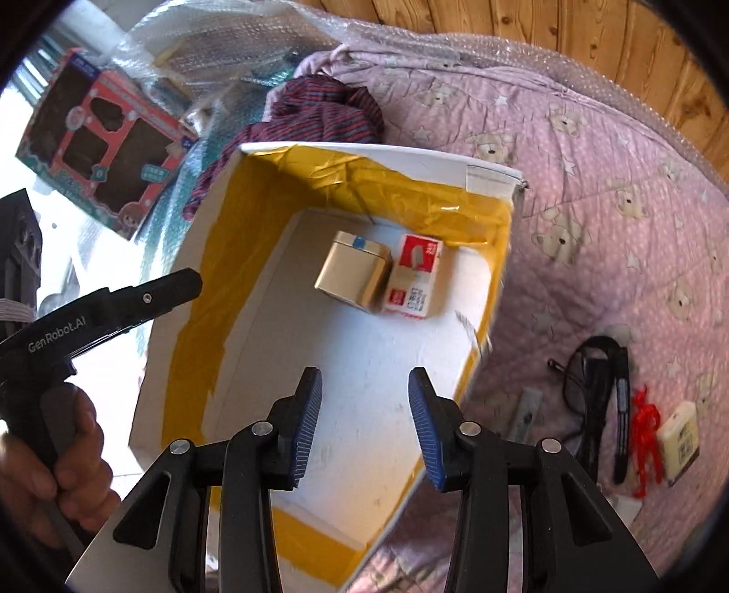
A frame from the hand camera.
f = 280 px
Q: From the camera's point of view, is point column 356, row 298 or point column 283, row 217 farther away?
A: point column 283, row 217
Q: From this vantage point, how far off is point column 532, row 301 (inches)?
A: approximately 8.3 inches
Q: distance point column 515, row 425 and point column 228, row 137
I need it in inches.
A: approximately 23.9 inches
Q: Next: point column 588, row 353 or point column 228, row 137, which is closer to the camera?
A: point column 588, row 353
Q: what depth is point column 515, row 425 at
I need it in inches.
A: approximately 7.4 inches
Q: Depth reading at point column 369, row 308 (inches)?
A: approximately 9.4 inches
